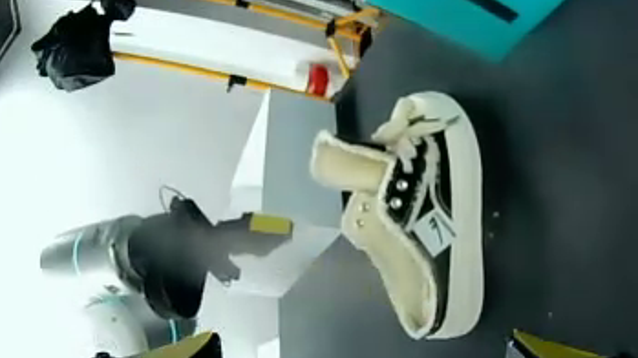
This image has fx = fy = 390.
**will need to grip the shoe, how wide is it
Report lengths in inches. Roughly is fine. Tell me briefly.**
The shoe is approximately 5 in in width.

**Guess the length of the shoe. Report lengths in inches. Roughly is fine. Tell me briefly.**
The true length of the shoe, not its pixel size, is 8 in.

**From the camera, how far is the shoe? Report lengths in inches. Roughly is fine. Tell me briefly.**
The shoe appears at a camera distance of 13 in.

